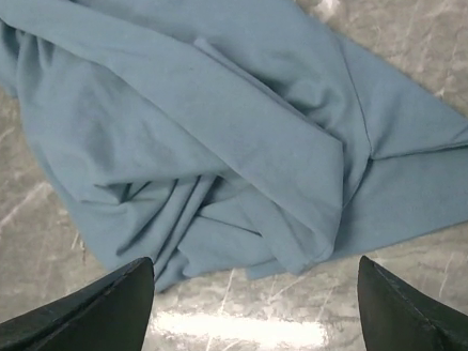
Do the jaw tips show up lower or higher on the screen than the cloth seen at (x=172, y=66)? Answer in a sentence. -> In the photo, the jaw tips appear lower than the cloth seen at (x=172, y=66).
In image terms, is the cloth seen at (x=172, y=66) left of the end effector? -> yep
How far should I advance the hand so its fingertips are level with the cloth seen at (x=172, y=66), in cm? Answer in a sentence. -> Measured along the approach axis, the fingertips are short of the cloth seen at (x=172, y=66) by 21.7 centimeters.
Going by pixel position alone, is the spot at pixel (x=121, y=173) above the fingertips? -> Yep.
